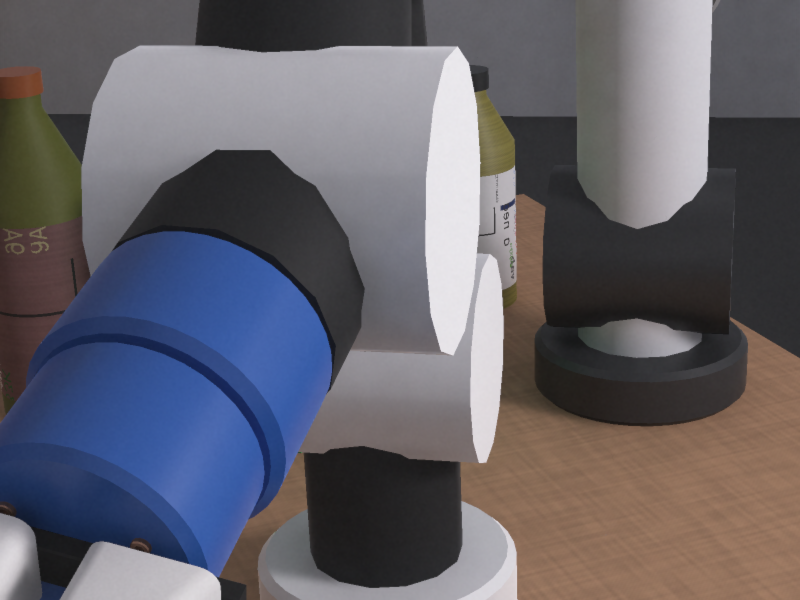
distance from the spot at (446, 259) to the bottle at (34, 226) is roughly 51.2 cm
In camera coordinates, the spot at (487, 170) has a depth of 107.1 cm.
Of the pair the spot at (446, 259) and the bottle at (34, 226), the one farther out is the bottle at (34, 226).
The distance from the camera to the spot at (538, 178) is 381.8 cm.
